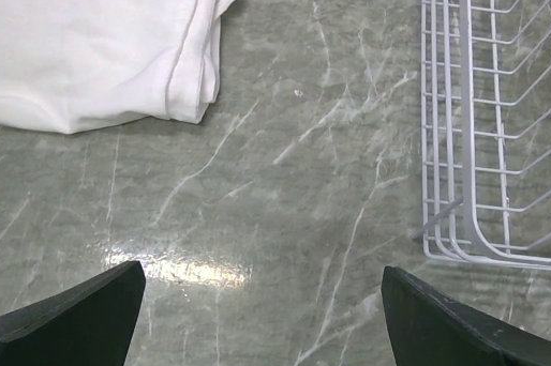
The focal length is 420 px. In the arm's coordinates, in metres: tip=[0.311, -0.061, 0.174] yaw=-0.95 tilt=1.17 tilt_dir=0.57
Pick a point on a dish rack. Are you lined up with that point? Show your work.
Dish rack: pixel (521, 117)
Spot straight below the gripper: (244, 310)
Error right in the picture: about 0.235 m
Error up in the picture: about 0.170 m
Picture right, in the arm's axes = (cos(yaw), sin(yaw)) = (cos(-0.95), sin(-0.95)) = (0.582, -0.813)
Picture up, in the arm's axes = (-sin(yaw), cos(yaw)) = (0.813, 0.582)
Move = error right * picture right + error up * picture up = 0.235 * (0.582, -0.813) + 0.170 * (0.813, 0.582) = (0.275, -0.092) m
New position = tip + move = (0.311, -0.061) + (0.275, -0.092) = (0.586, -0.153) m
Length of the move = sqrt(0.275^2 + (-0.092)^2) = 0.290 m
Lined up (within 0.02 m)? 0.290 >= 0.02, so no
